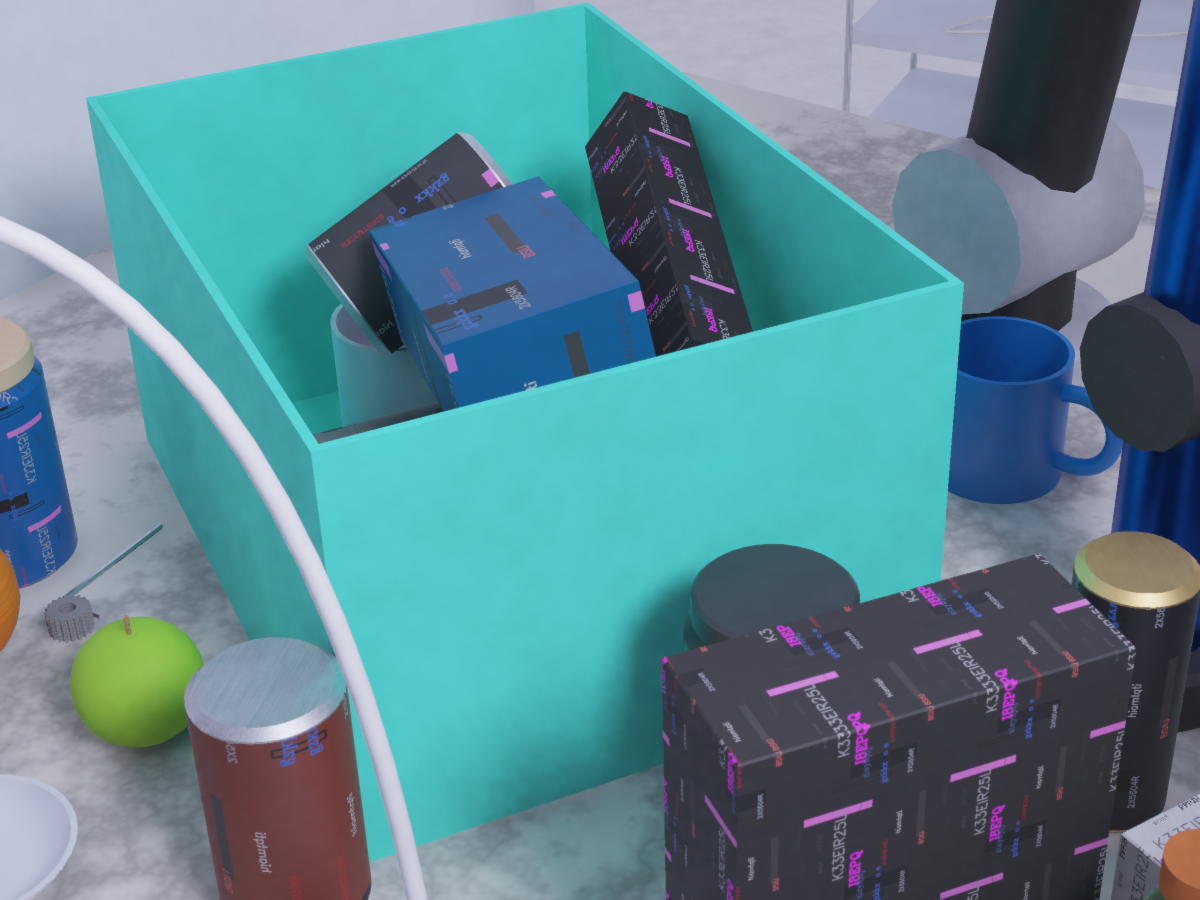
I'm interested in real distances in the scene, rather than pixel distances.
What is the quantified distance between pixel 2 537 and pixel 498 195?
318 millimetres

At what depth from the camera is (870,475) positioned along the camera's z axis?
2.996 feet

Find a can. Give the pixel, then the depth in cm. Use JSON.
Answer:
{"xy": [278, 773], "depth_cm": 80.1}

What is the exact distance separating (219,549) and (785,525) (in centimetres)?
32.1

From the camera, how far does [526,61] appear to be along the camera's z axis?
1.185 metres

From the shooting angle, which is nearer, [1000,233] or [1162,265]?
[1162,265]

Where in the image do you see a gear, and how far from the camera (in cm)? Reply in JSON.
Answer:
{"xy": [69, 618], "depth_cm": 103.5}

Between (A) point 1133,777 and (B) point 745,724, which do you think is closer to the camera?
(B) point 745,724

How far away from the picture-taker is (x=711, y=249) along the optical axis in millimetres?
1007

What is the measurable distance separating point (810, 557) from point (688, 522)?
67mm

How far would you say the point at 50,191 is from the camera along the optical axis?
1.368 m

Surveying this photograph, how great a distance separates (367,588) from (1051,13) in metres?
0.518

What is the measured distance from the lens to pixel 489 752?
89.7cm

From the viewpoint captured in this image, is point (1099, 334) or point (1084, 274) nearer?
point (1099, 334)

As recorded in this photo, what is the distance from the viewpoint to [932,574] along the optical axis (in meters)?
0.963

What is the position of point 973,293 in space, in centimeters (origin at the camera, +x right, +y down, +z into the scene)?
(22.0, -9.2, 117.9)

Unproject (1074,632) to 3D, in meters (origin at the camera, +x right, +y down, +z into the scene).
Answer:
(0.166, 0.064, 0.699)

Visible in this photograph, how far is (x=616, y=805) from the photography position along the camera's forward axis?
925mm

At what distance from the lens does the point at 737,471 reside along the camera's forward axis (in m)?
0.878
